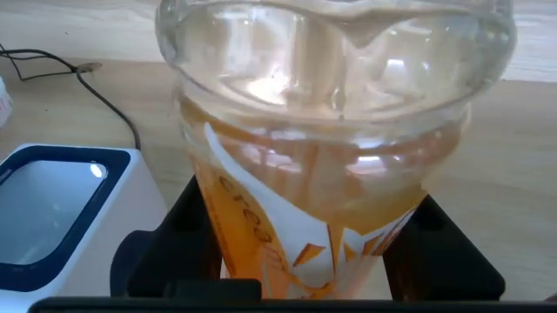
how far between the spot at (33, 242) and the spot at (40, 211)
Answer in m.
0.019 m
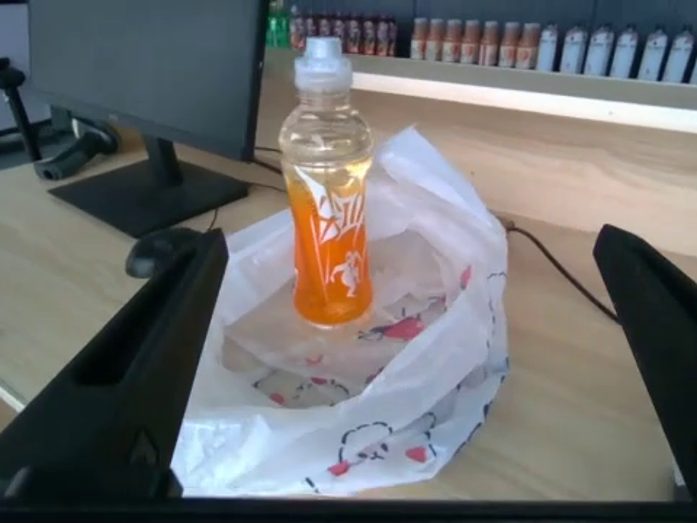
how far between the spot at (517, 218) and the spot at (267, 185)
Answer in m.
0.354 m
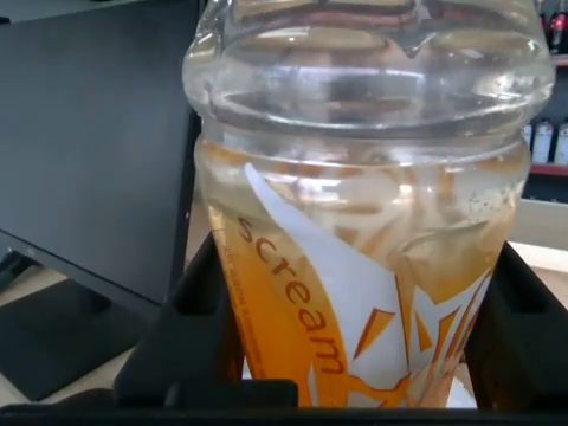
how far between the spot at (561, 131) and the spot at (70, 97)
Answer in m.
1.781 m
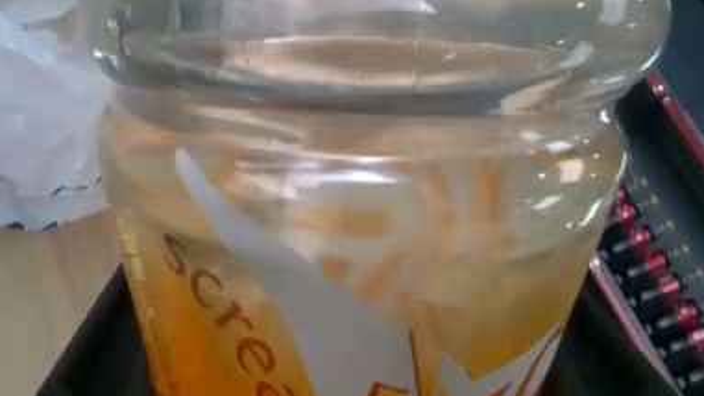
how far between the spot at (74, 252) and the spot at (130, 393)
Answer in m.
0.237 m
